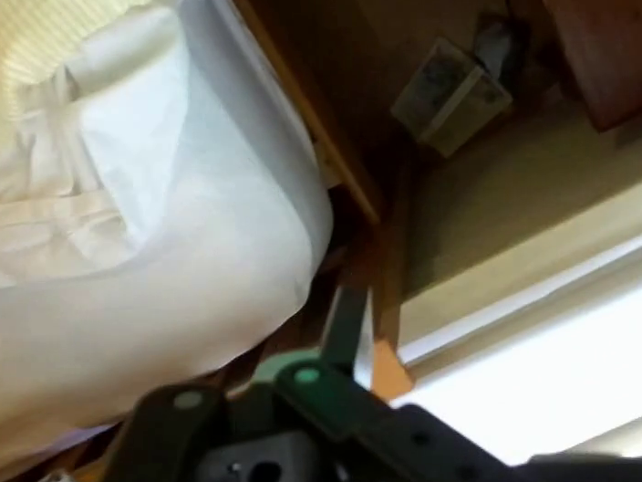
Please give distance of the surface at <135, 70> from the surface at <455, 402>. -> Taking depth into account, the surface at <135, 70> and the surface at <455, 402> are 43.2 cm apart.
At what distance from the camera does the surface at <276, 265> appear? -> The camera is separated from the surface at <276, 265> by 77.5 cm.
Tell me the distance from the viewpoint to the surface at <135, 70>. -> The surface at <135, 70> has a depth from the camera of 64.1 cm.
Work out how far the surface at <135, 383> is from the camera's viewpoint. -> Looking through the camera, the surface at <135, 383> is about 81.1 cm away.
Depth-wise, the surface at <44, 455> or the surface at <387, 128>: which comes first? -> Between the surface at <44, 455> and the surface at <387, 128>, the one that comes first in depth is the surface at <44, 455>.
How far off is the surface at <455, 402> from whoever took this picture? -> The distance between the camera and the surface at <455, 402> comes out to 64.6 cm.
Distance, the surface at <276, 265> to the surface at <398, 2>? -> A straight line from the surface at <276, 265> to the surface at <398, 2> would be 85.2 cm long.
